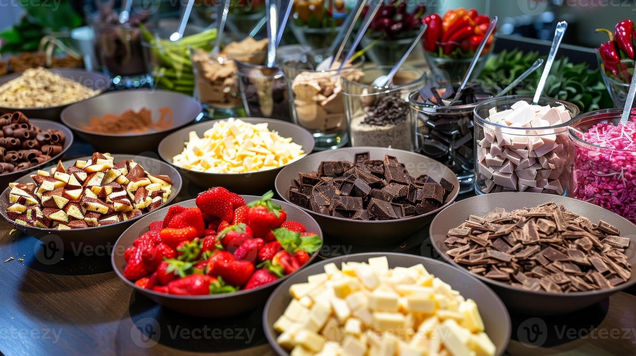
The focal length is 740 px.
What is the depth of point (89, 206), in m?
0.813
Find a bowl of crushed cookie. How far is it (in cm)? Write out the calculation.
Pixel: (130, 119)
Opposite edges: (64, 124), (200, 111)
Size in pixels = √((200 - 64)² + (124 - 111)²) = 137 px
Actual size ≈ 20.5 cm
Depth = focal length × actual size / size in pixels = 740 × 20.5 / 137 = 110.7 cm
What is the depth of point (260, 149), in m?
0.927
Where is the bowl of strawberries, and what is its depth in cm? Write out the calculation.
Pixel: (216, 251)
Opposite edges: (113, 267), (321, 234)
Size in pixels = √((321 - 113)² + (267 - 234)²) = 211 px
Actual size ≈ 20.1 cm
Depth = focal length × actual size / size in pixels = 740 × 20.1 / 211 = 70.5 cm
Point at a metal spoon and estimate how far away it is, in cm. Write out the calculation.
Pixel: (475, 60)
Opposite edges: (450, 105), (496, 16)
Size in pixels = √((496 - 450)² + (105 - 16)²) = 100 px
Actual size ≈ 12.5 cm
Depth = focal length × actual size / size in pixels = 740 × 12.5 / 100 = 92.5 cm
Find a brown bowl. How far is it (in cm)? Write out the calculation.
Pixel: (214, 300)
Opposite edges: (118, 275), (315, 258)
Size in pixels = √((315 - 118)² + (275 - 258)²) = 198 px
Actual size ≈ 18.2 cm
Depth = focal length × actual size / size in pixels = 740 × 18.2 / 198 = 68.0 cm
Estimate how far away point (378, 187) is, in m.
0.838
